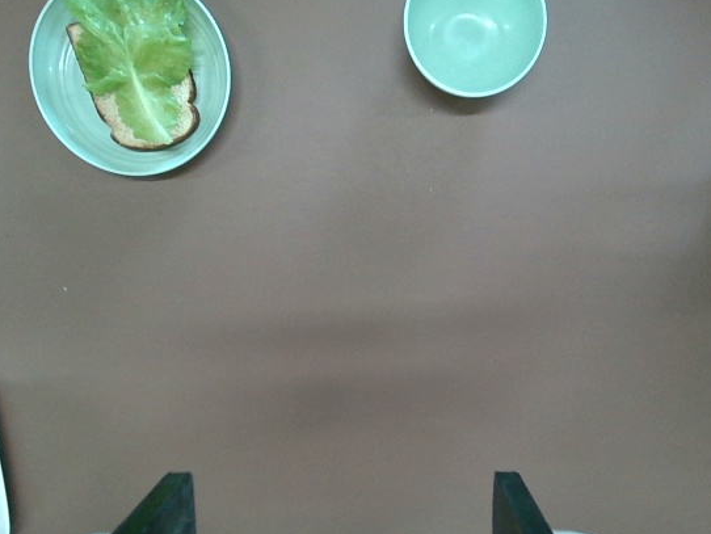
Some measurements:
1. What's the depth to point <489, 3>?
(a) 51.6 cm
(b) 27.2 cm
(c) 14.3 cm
a
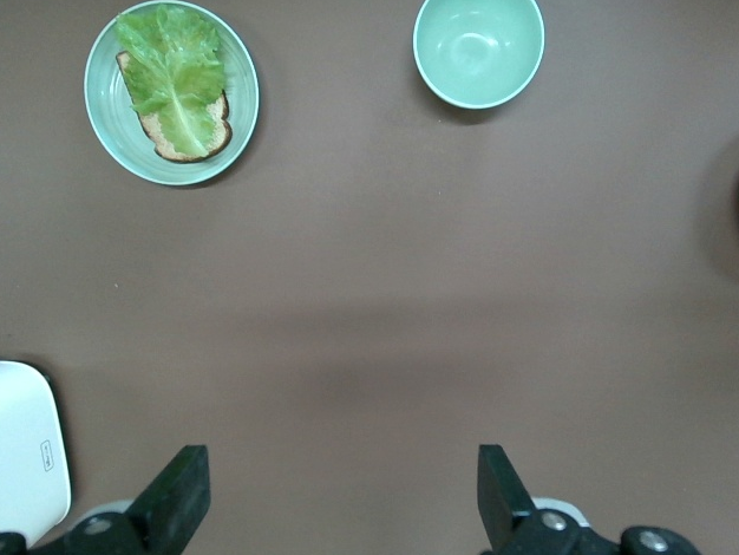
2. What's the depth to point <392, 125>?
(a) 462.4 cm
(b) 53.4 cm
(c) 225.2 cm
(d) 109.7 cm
b
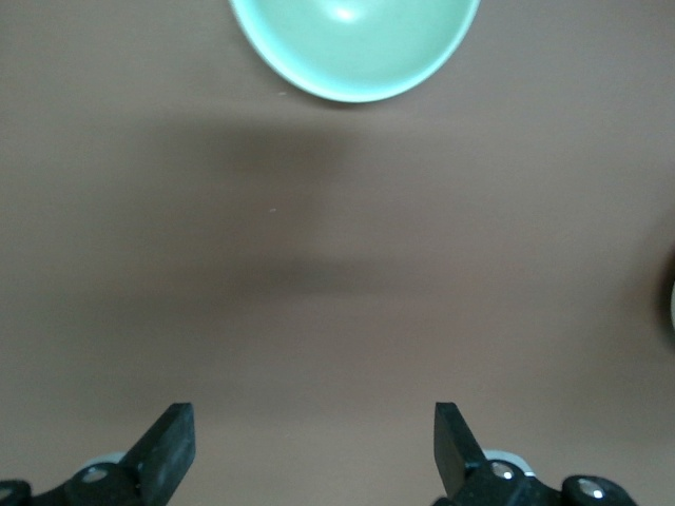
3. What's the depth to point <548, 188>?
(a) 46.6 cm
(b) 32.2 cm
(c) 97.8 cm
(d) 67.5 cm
b
